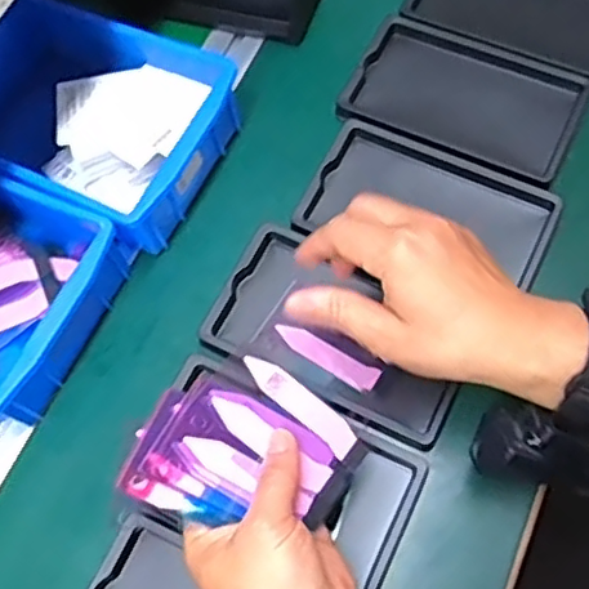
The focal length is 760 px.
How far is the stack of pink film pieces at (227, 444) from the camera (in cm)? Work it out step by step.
Opposite edges: (130, 450), (367, 450)
Actual size ~ 12.1 cm
Apparent size = 367 - 130 = 237 px
Distance = focal length * actual size / apparent size = 760 * 12.1 / 237 = 38.8 cm
